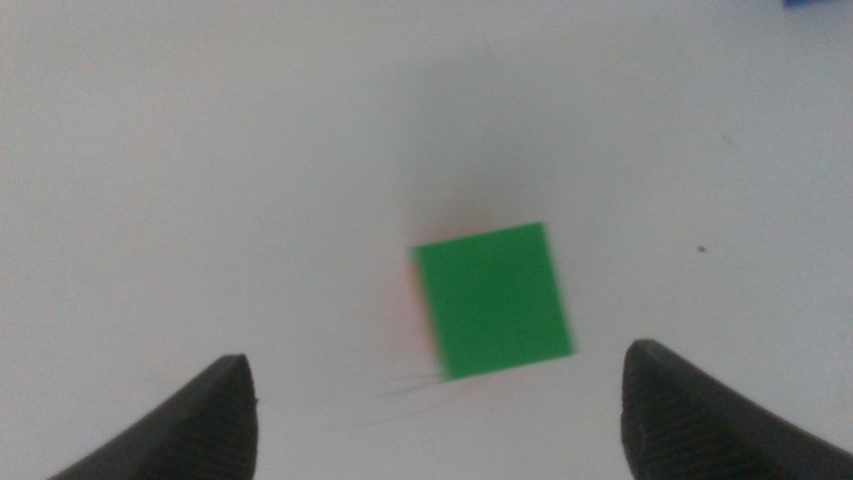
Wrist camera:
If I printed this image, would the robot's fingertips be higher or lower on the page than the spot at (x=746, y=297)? The robot's fingertips are lower in the image.
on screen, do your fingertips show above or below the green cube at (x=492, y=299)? The fingertips appear below the green cube at (x=492, y=299) in the picture.
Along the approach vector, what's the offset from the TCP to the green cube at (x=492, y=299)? About 7.9 centimeters along the axis.
